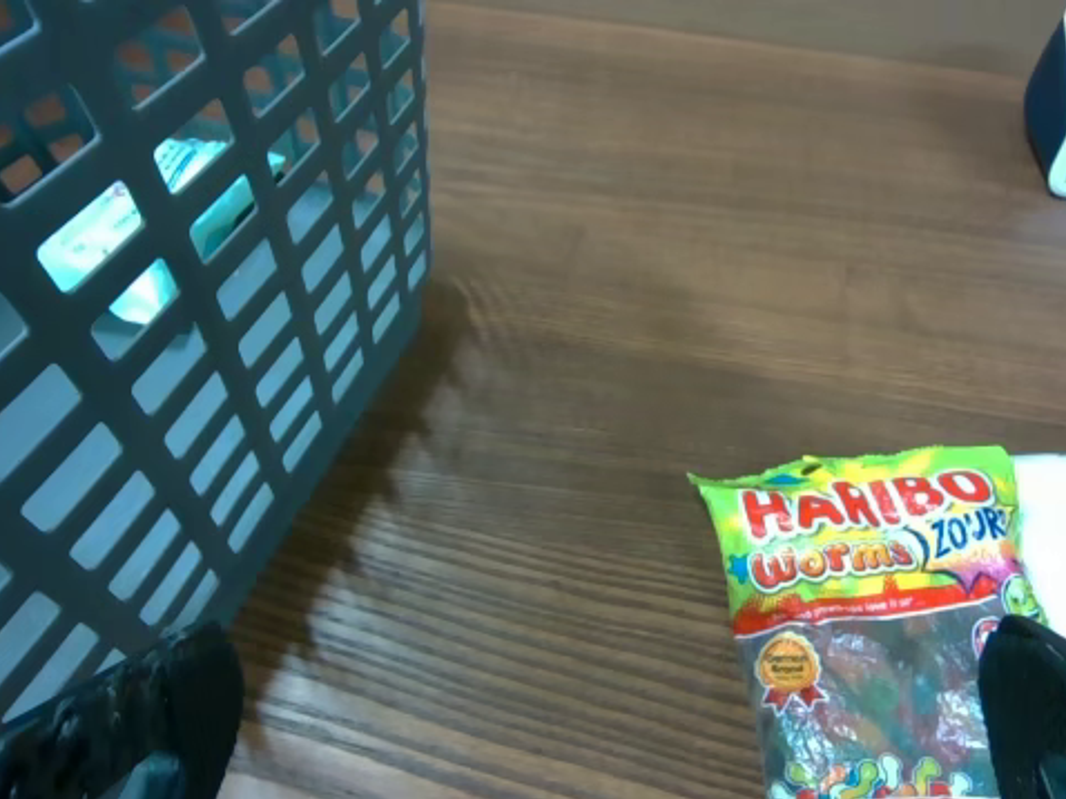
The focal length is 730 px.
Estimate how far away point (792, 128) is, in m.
0.545
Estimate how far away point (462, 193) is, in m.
0.481
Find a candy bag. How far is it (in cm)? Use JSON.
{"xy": [877, 583], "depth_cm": 28.2}
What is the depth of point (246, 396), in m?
0.235
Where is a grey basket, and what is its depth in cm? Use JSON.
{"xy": [50, 568], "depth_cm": 17.1}
